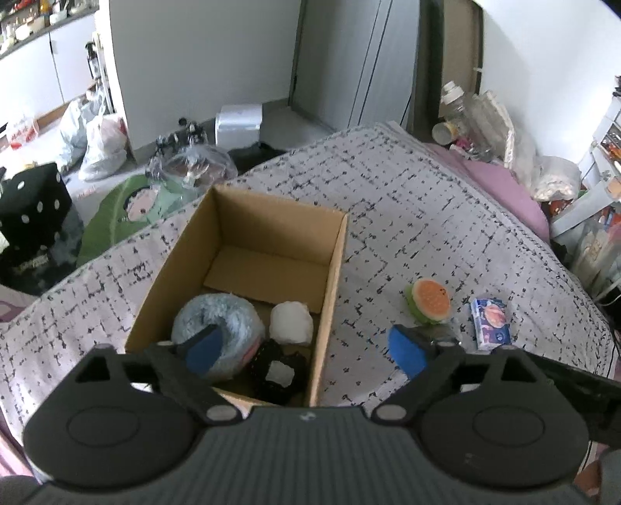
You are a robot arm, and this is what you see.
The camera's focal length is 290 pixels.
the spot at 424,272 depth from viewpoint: 38cm
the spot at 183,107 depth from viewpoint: 112cm
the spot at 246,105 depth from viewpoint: 123cm
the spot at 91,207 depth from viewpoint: 95cm
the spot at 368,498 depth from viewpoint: 4cm
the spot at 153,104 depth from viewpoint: 99cm
